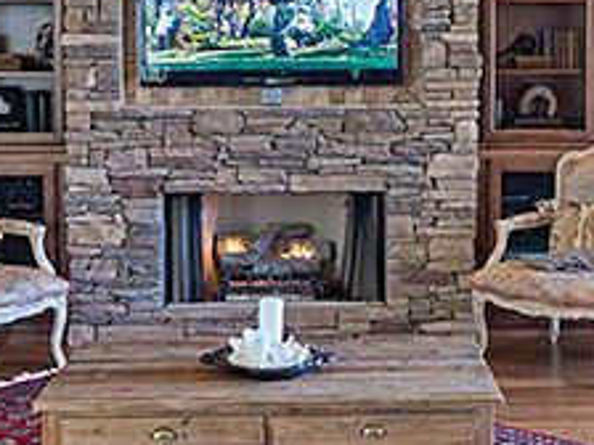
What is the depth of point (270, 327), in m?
3.730
